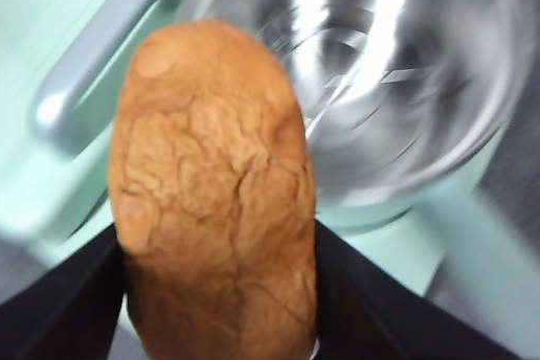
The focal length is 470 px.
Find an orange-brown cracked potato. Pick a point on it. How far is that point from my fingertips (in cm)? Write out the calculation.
Where the fingertips would meet: at (217, 233), depth ≈ 12.3 cm
Orange-brown cracked potato: at (210, 174), depth ≈ 10.5 cm
Ahead = object depth - fingertip depth = 10.5 - 12.3 = -1.8 cm
Right of the fingertips ≈ -0.2 cm
Down from the fingertips ≈ -1.7 cm
Distance = √(ahead² + right² + down²) = √((-1.8)² + (-0.2)² + (-1.7)²) = 2.5 cm
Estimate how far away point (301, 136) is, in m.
0.117
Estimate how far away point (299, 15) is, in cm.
26.7
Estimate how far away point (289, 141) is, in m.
0.112
